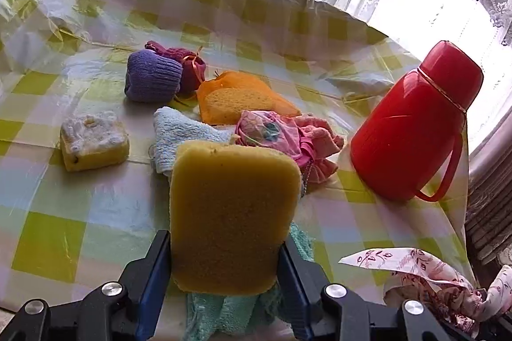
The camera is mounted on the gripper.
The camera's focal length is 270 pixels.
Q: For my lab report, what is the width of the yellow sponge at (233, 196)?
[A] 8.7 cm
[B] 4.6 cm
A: [B] 4.6 cm
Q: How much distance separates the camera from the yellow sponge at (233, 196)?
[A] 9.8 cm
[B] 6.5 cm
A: [A] 9.8 cm
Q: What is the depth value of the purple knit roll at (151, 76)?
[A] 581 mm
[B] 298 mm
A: [B] 298 mm
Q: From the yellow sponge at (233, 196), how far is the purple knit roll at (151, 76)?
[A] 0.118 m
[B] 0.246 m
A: [B] 0.246 m
